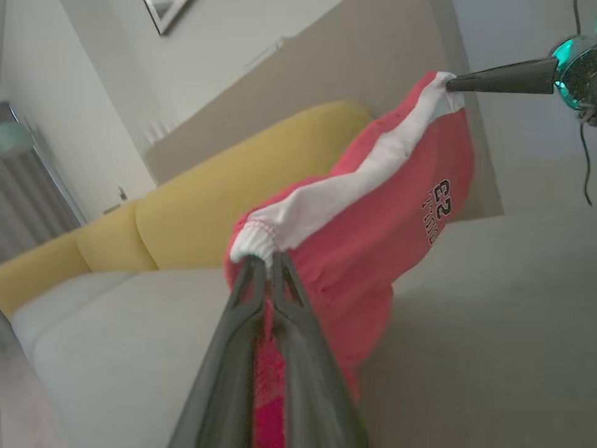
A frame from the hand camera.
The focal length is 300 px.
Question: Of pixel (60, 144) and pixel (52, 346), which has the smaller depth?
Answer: Pixel (52, 346).

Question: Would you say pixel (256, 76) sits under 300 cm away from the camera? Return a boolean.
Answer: True

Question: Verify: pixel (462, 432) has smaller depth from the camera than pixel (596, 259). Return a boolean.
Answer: True

